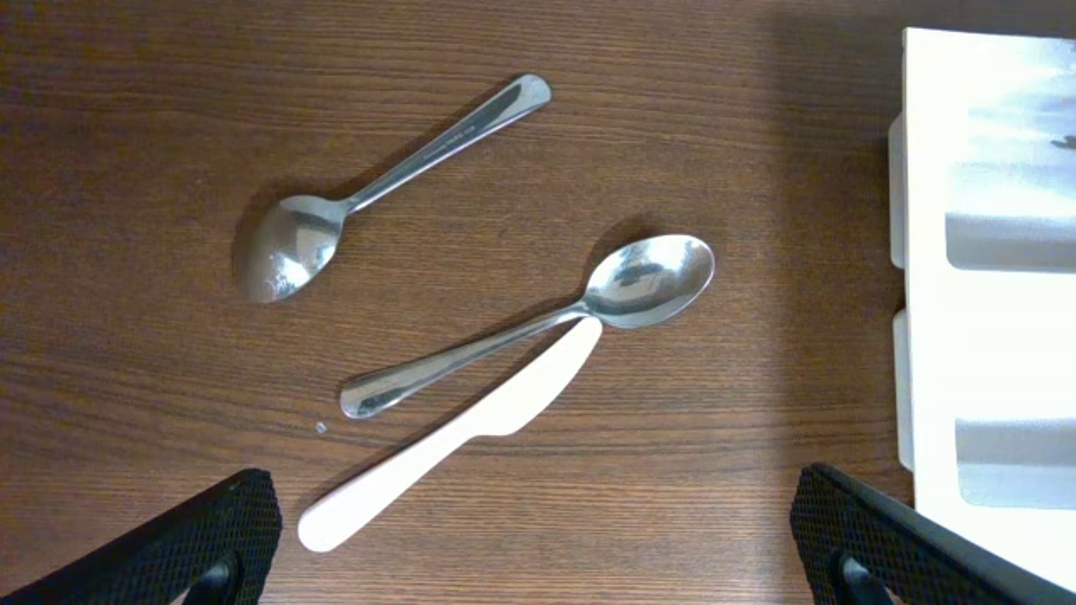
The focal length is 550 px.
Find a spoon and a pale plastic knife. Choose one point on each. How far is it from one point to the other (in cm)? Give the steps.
Spoon: pixel (648, 279), depth ≈ 27.8 cm
Pale plastic knife: pixel (348, 506), depth ≈ 26.4 cm
Offset across the image ≈ 18.4 cm
Depth offset = 27.8 - 26.4 = 1.4 cm
Total distance = √(offset across the image² + depth offset²) = √(18.4² + 1.4²) = 18.5 cm
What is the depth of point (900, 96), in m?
0.299
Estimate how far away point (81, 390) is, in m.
0.267
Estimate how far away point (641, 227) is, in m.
0.285
